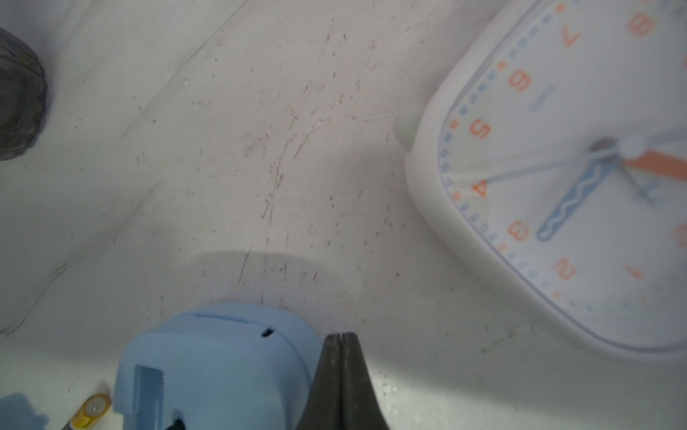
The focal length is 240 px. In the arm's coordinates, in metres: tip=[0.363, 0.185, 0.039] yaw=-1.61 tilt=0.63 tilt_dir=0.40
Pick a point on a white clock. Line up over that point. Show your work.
White clock: at (550, 111)
Spot straight below the gripper: (354, 326)
Gap right in the picture ≈ 0.067 m
Gap up in the picture ≈ 0.075 m
Picture right, in the arm's axes = (cos(yaw), sin(yaw)) = (cos(-1.61), sin(-1.61)) = (-0.039, -0.999)
Picture up, in the arm's axes = (-sin(yaw), cos(yaw)) = (0.999, -0.039)
Move = gap right × picture right + gap up × picture up = 0.067 × (-0.039, -0.999) + 0.075 × (0.999, -0.039) = (0.072, -0.070) m
Goal = tip + move = (0.363, 0.185) + (0.072, -0.070) = (0.435, 0.115) m
Length of the move = √(0.072² + (-0.070)²) = 0.100 m
Lined up already (within 0.02 m)? 0.100 ≥ 0.02, so no
